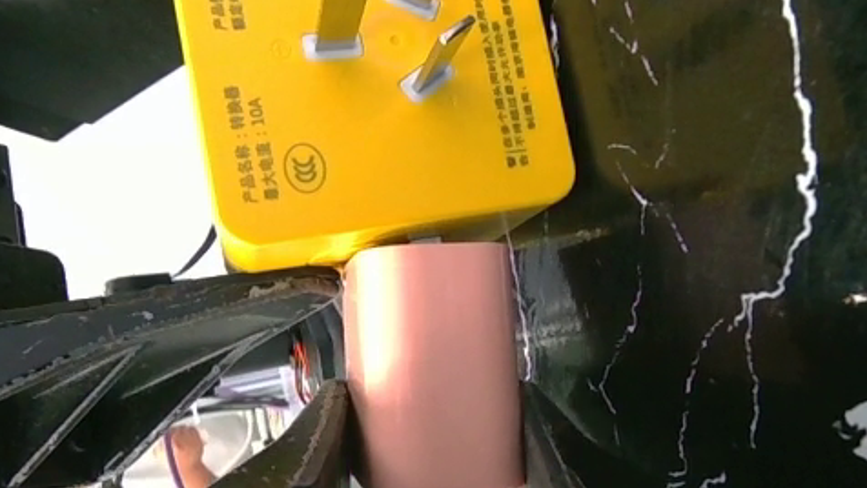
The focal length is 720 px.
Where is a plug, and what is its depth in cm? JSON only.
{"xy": [370, 66], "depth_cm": 11.4}
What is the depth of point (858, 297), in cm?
7.4
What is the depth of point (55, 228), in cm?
72.6
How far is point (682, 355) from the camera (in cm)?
10.5
